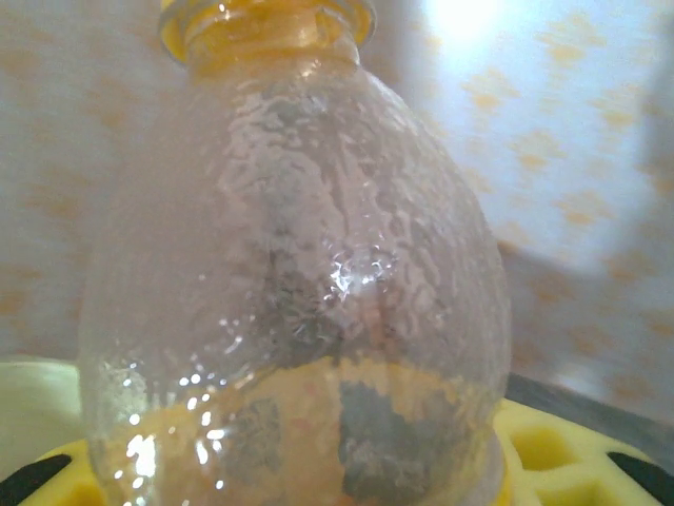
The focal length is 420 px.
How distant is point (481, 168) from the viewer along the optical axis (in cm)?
54.0

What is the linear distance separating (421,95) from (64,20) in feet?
1.263

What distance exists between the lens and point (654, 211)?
478 millimetres

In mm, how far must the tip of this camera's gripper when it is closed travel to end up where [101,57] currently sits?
399

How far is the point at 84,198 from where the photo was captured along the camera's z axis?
0.387 meters

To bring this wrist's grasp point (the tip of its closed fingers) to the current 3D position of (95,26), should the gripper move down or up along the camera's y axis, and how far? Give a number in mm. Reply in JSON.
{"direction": "up", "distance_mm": 230}

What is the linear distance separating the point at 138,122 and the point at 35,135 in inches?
4.11

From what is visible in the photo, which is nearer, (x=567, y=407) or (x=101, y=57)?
(x=101, y=57)

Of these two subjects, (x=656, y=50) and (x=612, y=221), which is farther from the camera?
(x=612, y=221)

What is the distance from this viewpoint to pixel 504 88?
1.589ft

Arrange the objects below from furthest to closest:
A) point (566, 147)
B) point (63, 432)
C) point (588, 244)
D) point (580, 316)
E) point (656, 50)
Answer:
point (580, 316)
point (588, 244)
point (566, 147)
point (656, 50)
point (63, 432)

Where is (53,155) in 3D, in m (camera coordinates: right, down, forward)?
(-0.237, -0.084, 0.349)

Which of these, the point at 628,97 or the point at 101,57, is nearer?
the point at 101,57

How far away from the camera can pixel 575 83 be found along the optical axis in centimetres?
45.3

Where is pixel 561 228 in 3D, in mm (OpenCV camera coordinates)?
(297, -33, 531)

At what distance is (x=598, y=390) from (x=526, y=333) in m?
0.136

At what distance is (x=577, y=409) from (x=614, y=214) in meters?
0.294

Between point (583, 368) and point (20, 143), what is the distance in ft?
2.388

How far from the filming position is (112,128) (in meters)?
0.393

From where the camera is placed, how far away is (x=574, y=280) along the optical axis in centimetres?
55.5

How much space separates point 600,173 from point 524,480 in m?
0.531

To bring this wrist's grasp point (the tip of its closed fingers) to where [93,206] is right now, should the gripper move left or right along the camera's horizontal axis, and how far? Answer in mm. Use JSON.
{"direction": "left", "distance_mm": 232}

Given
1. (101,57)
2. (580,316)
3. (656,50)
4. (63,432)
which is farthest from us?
(580,316)

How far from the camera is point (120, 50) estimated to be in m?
0.378

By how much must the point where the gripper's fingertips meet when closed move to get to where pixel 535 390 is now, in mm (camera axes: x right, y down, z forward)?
(309, 173, 533)

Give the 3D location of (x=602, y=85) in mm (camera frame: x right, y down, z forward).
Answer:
(293, -182, 444)

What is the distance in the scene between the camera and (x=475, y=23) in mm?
466
